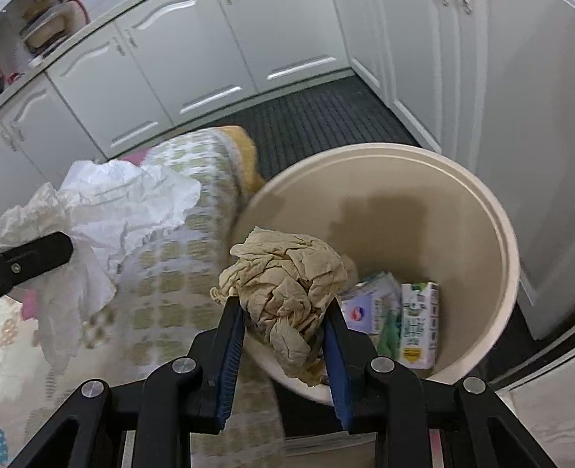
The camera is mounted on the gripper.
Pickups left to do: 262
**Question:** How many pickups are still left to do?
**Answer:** 262 pickups

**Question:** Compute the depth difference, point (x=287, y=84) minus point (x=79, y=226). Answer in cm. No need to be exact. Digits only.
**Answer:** 125

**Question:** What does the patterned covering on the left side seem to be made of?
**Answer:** It seems to be made of woven fabric.

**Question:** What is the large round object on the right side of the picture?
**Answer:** A cream bin

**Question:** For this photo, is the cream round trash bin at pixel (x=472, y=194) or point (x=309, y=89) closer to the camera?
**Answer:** cream round trash bin at pixel (x=472, y=194)

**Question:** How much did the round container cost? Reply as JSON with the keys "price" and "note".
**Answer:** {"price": null, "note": "The photo does not show what the container cost."}

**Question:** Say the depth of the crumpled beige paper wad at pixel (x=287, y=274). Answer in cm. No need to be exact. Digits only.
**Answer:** 11

